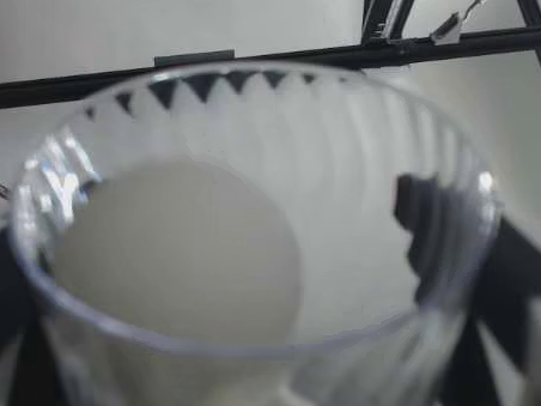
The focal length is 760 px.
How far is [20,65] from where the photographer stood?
0.79 metres

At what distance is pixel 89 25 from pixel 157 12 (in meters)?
0.07

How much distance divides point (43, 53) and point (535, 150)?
2.48m

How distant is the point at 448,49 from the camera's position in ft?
2.66

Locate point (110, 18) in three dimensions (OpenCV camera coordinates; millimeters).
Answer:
(-164, -190, 779)

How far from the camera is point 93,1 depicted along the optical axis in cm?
77.5

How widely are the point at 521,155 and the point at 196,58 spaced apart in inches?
93.15

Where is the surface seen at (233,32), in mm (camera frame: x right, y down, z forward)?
(-38, -176, 787)

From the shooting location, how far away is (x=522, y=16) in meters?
2.74

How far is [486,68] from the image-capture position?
2914 millimetres

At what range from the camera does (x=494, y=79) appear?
2.92m

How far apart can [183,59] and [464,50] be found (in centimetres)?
29.9

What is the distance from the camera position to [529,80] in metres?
2.94

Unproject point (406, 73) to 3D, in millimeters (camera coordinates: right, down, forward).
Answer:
(143, -136, 807)

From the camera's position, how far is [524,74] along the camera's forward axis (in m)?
2.94

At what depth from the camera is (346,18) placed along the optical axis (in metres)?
0.79
